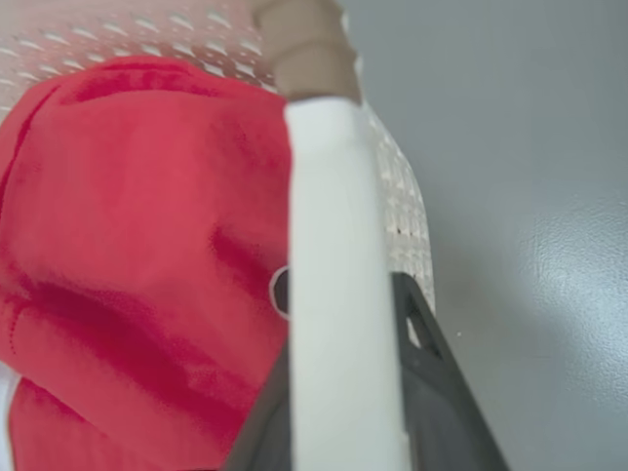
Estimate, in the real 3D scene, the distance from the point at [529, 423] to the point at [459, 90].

about 21.2 cm

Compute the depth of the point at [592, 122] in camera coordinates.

about 27.3 cm

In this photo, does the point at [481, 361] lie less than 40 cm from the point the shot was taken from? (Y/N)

Y

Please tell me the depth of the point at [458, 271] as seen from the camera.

about 29.9 cm

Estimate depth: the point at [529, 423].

about 27.4 cm

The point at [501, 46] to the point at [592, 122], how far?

about 7.4 cm

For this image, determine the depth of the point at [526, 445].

about 27.5 cm

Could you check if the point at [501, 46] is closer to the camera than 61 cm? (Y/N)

Y

